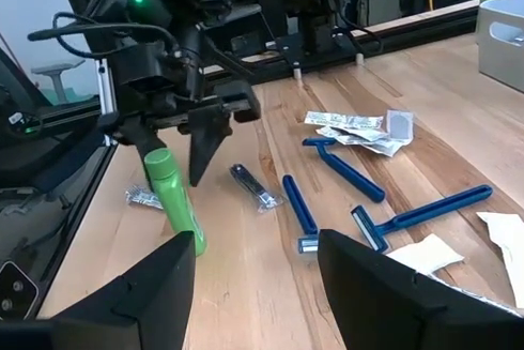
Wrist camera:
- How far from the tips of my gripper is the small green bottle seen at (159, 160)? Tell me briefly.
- Approximately 16.0 cm.
